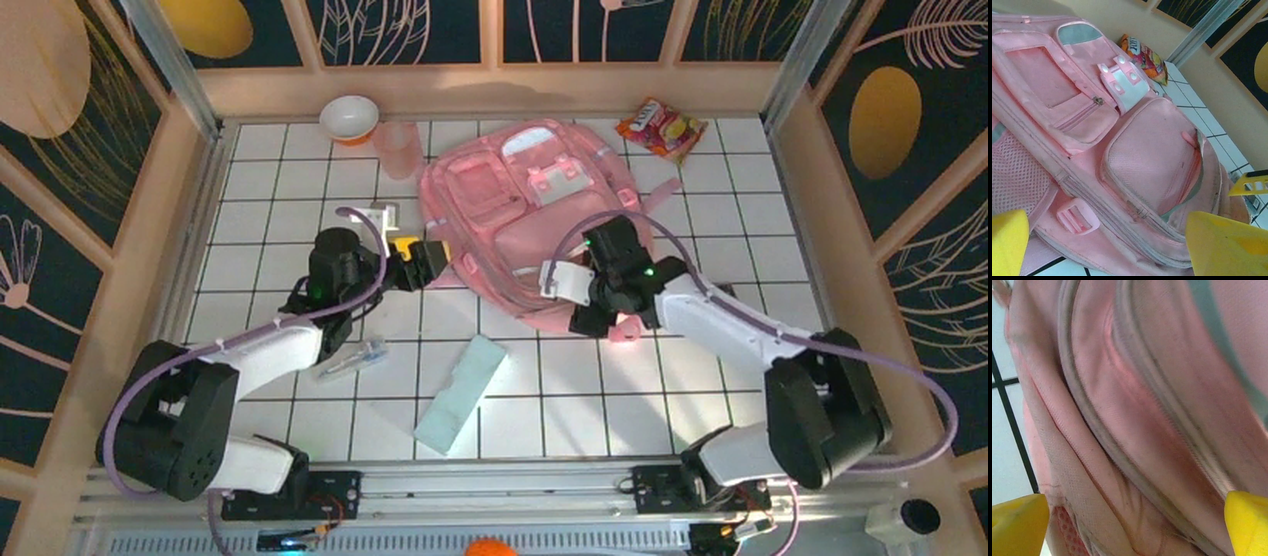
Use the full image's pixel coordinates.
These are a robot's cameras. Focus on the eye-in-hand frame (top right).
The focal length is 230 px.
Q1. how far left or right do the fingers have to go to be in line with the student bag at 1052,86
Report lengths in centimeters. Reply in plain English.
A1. The sideways correction needed to align the end effector with the student bag at 1052,86 is 6.2 cm left.

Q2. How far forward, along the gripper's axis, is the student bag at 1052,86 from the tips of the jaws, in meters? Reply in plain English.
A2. Looking down the gripper's axis, the fingertips are behind the student bag at 1052,86 by 0.198 m.

